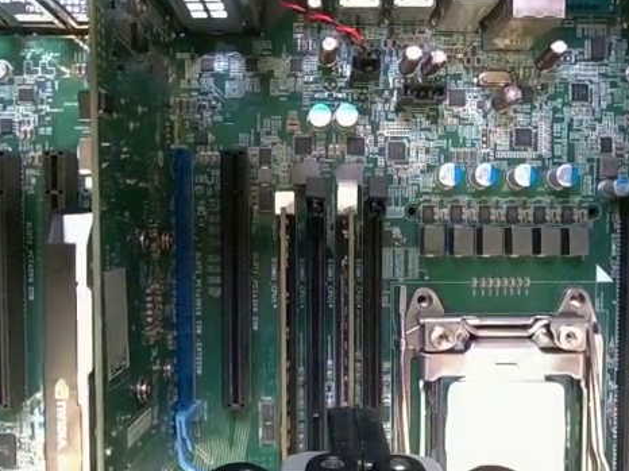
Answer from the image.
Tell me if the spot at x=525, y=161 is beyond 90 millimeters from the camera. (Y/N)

Y

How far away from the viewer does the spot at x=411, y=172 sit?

192 millimeters

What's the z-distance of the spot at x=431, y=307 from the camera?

190 millimeters

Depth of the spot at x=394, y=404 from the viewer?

189 millimeters

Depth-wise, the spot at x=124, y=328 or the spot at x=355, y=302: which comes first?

the spot at x=124, y=328

